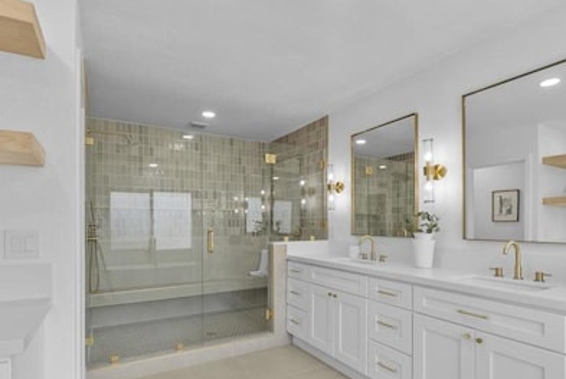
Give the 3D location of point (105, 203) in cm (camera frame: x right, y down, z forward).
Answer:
(-155, 14, 295)

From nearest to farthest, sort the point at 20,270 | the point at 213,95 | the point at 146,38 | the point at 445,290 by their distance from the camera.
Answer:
the point at 20,270 → the point at 445,290 → the point at 146,38 → the point at 213,95

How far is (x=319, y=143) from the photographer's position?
402cm

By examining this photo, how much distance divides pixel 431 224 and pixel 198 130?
10.8 feet

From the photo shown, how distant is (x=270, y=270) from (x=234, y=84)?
1831 mm

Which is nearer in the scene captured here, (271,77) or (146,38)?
(146,38)

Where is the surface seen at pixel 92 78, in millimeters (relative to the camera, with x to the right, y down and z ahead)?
(-1616, -927, 2971)

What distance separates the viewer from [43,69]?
1550mm

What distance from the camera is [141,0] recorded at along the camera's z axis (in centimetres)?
198

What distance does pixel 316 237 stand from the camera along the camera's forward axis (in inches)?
154

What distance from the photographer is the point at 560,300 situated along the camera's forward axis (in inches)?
52.9

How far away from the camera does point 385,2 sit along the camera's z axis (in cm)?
195

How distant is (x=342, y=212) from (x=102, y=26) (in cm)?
256

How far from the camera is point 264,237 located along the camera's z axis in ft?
12.4

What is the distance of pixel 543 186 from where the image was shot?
192 cm

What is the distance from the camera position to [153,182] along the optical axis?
10.6 feet

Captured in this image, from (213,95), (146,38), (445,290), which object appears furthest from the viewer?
(213,95)

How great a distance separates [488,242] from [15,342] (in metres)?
2.48

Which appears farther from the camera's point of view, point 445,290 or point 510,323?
point 445,290

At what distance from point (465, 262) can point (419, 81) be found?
1487 millimetres

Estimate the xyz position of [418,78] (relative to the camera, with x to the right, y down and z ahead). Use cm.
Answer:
(111, -89, 280)

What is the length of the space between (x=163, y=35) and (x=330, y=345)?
2.59 metres
